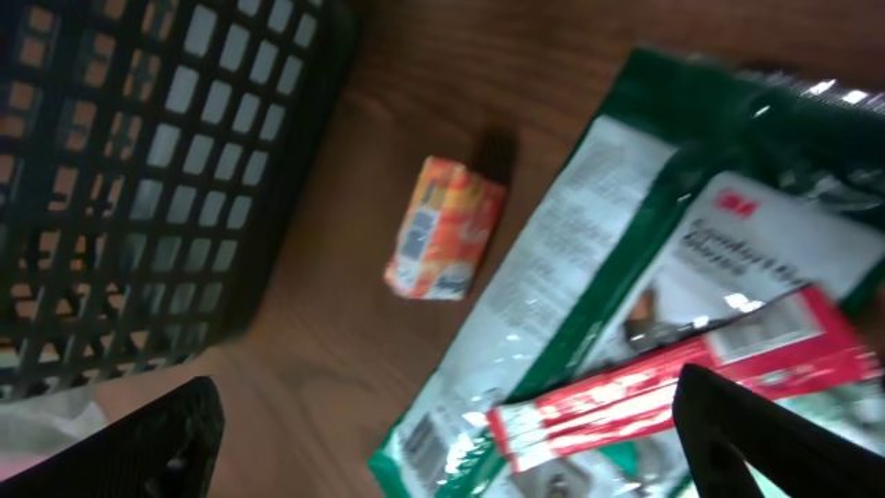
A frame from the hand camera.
To be horizontally centred in the photo, the red stick located at (634, 393) would need to move left.
The package located at (595, 235) is out of line with the gripper, and to fix that it must be moved in the image to the left.
Toward the red stick located at (634, 393), the package located at (595, 235) must move in the image in this vertical direction: down.
